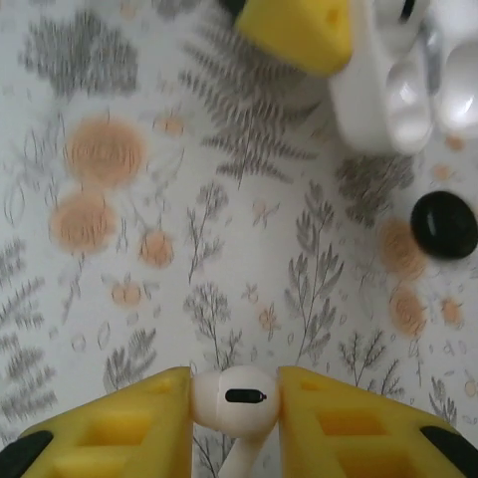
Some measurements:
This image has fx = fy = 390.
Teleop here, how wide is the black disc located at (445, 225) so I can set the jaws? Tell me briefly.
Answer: Approximately 4.5 centimetres.
